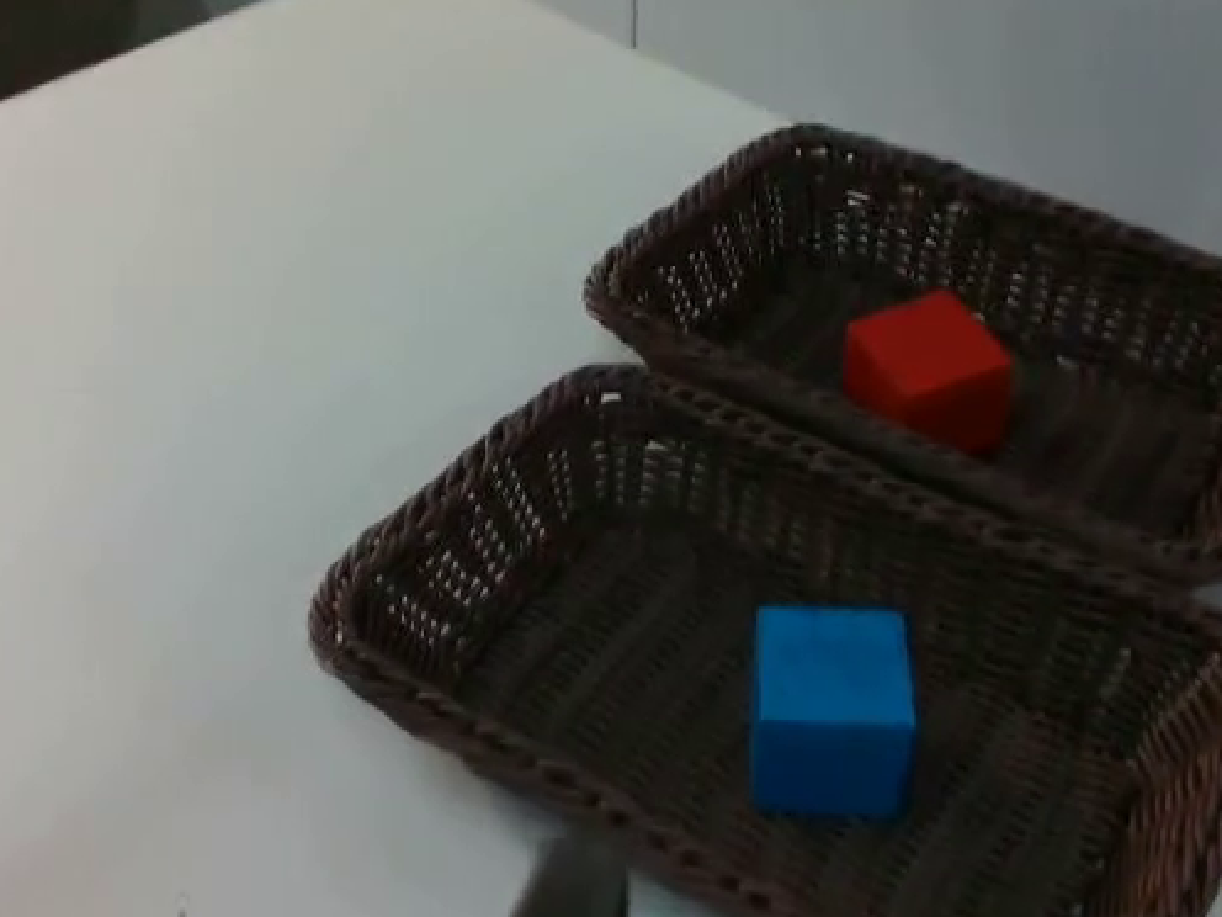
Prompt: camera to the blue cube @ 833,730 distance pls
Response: approximately 47.3 cm

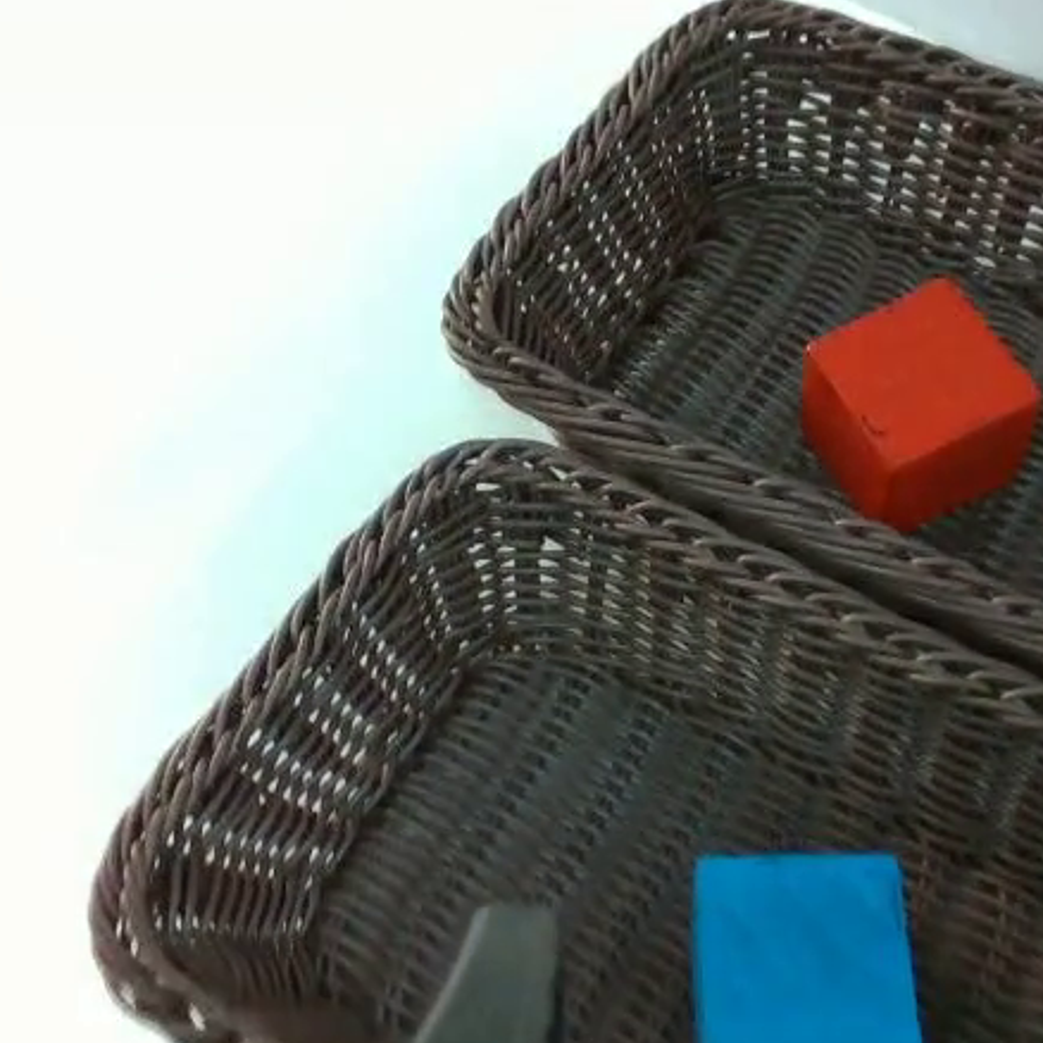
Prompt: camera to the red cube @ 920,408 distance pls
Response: approximately 41.8 cm

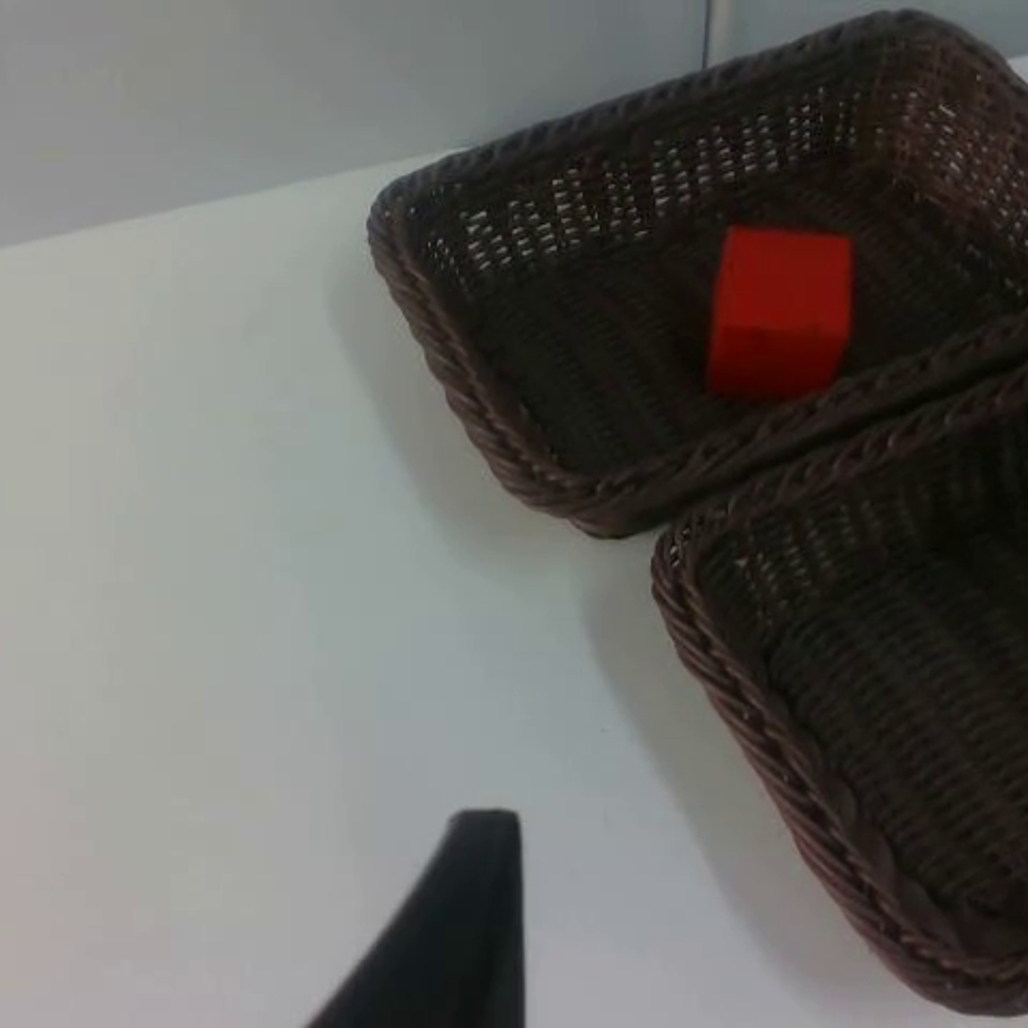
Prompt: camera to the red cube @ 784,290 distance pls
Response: approximately 51.5 cm

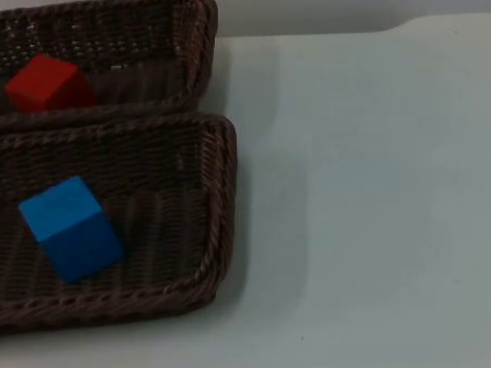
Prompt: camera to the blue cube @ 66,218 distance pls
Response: approximately 48.5 cm

